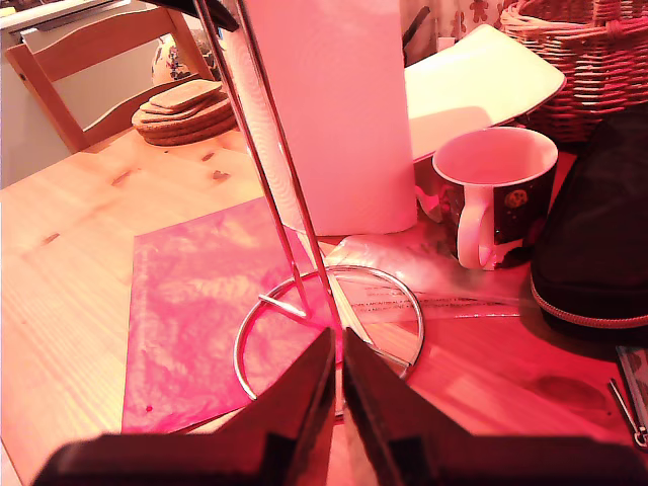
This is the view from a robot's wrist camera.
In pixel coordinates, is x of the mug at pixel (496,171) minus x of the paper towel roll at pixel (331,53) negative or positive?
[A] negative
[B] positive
B
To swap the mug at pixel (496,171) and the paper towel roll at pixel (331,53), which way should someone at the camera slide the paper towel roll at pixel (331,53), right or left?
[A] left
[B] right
B
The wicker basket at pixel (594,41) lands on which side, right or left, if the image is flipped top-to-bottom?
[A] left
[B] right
B
